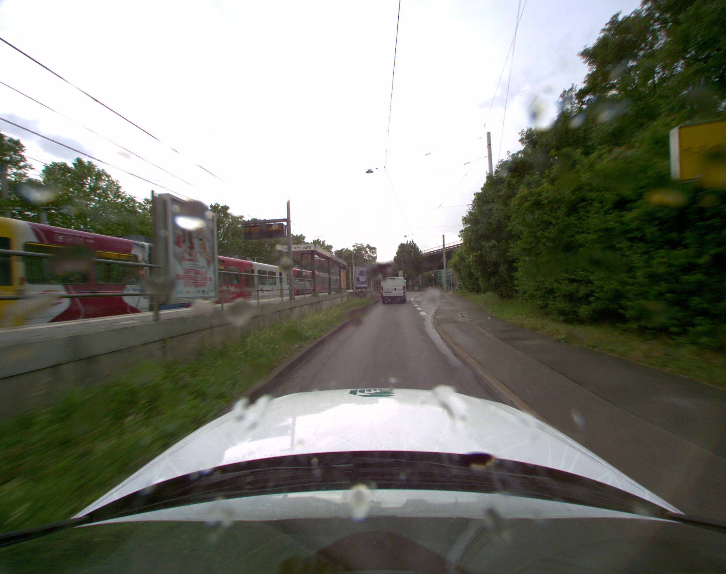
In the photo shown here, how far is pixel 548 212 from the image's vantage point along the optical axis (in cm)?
679

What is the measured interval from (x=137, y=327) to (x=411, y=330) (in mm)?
7131

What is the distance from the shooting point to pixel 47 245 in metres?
7.52

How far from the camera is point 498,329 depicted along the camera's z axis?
26.0 ft

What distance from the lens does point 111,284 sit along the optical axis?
9267 mm

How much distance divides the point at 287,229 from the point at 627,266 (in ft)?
33.1

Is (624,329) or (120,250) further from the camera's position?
(120,250)

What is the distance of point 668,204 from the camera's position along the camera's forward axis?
13.9ft

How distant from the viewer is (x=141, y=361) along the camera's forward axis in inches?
146

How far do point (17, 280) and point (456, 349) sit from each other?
36.2 feet

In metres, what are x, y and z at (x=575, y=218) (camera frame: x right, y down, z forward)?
(4.61, -1.47, 6.04)

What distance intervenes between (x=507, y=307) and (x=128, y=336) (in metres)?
11.9

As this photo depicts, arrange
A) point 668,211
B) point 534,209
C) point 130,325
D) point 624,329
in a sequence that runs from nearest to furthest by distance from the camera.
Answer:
point 130,325, point 668,211, point 624,329, point 534,209

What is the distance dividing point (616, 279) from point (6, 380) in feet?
28.4

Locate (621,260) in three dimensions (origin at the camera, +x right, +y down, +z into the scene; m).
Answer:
(4.81, -0.47, 5.17)

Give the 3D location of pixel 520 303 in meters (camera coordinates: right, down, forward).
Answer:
(6.51, 0.79, 11.61)

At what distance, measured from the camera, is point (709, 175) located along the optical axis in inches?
113

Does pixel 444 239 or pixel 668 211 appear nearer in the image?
pixel 668 211

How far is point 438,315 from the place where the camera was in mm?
12476

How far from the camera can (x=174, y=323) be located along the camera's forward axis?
14.8ft

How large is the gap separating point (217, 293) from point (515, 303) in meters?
11.6

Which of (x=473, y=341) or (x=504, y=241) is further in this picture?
(x=504, y=241)

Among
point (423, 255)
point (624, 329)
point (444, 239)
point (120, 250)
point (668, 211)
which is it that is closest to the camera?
point (668, 211)
